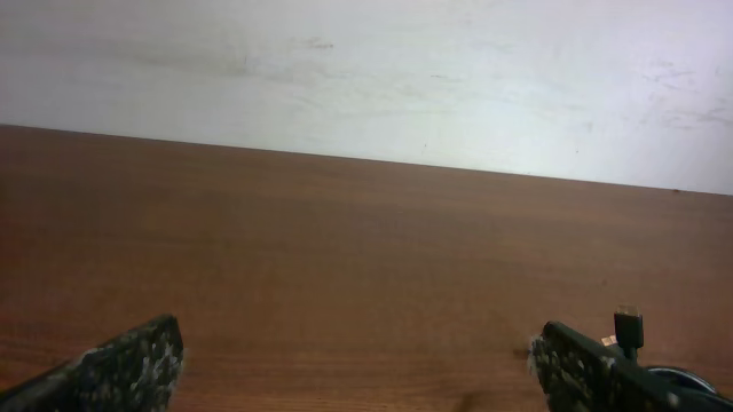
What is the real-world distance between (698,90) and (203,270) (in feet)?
2.491

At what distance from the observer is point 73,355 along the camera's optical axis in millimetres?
262

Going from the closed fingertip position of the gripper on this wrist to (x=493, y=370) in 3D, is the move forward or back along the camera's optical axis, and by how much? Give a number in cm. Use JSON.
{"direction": "forward", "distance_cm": 19.9}

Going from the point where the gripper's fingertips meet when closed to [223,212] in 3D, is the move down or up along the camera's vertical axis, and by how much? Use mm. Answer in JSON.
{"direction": "up", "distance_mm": 26}

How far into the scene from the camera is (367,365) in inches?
11.20

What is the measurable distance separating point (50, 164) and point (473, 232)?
56.6 cm

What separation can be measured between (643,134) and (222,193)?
67.3 cm

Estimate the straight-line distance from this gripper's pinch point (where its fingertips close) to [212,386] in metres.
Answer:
0.213

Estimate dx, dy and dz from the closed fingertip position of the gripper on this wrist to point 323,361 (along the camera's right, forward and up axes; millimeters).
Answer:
(-33, 189, -85)

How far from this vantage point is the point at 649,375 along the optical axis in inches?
2.63

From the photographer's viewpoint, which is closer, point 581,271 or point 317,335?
point 317,335

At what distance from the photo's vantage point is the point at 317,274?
14.49 inches

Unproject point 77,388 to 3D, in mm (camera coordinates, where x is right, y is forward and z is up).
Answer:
(-48, 60, -30)

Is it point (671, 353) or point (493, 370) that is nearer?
point (493, 370)

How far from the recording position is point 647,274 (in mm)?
434

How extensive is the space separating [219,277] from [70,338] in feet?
0.378

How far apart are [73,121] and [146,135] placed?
111 millimetres

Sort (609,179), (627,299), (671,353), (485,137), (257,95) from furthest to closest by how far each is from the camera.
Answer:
(609,179) → (485,137) → (257,95) → (627,299) → (671,353)

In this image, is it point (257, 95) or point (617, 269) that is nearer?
point (617, 269)

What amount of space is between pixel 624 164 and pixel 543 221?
261 mm

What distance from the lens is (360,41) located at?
1.776ft

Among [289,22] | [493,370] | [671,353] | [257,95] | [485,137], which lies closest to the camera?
[493,370]

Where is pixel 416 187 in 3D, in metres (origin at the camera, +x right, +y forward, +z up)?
(0.074, 0.563, 0.029)

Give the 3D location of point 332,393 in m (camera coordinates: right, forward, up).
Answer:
(-0.025, 0.262, -0.132)

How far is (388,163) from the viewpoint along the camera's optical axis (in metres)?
0.629

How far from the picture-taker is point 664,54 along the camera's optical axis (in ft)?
1.825

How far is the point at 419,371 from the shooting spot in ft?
0.938
